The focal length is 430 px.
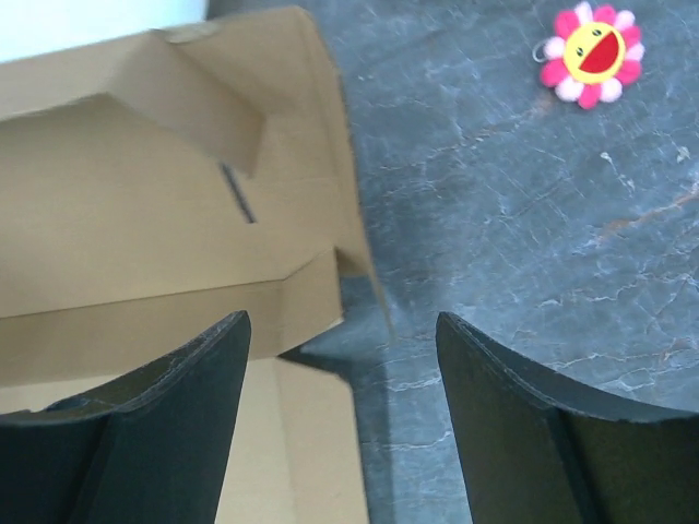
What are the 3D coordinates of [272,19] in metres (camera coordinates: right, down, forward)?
(-0.030, -0.098, 0.169)

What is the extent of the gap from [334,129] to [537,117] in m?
0.17

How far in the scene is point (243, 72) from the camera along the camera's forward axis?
0.618 feet

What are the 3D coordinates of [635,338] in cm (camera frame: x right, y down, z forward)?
(18.7, 4.9, 27.5)

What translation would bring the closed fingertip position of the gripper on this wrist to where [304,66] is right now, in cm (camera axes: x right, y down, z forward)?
(-1.7, -10.7, 3.7)

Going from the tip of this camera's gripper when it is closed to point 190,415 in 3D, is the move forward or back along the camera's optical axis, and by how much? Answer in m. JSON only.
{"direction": "back", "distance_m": 0.055}

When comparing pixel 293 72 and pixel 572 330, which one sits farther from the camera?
pixel 572 330

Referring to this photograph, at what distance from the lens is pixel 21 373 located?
11.98 inches

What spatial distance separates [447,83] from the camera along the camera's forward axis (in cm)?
31.7

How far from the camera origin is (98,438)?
60 mm

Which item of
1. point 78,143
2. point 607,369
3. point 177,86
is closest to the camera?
point 177,86

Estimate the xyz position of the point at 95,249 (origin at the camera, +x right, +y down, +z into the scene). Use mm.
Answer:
(-169, -9, 284)

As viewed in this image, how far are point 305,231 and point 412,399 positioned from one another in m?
0.14

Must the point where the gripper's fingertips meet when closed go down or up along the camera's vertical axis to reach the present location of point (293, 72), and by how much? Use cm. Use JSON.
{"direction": "up", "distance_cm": 10.5}

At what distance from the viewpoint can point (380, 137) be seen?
0.32 metres

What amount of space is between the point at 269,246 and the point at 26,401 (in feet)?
0.71

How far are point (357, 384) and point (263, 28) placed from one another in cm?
22.5

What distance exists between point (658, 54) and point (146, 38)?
12.85 inches

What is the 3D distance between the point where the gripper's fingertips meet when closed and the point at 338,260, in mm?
150

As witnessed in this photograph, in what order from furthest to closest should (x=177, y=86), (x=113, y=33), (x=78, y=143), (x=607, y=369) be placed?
(x=113, y=33), (x=607, y=369), (x=78, y=143), (x=177, y=86)

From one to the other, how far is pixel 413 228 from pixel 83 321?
10.14 inches

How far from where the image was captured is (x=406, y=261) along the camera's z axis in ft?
1.00

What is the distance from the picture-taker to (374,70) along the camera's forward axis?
1.074ft

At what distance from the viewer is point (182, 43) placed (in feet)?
0.58

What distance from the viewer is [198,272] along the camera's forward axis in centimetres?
30.4

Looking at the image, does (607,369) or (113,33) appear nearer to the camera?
(607,369)

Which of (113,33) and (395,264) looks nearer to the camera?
(395,264)
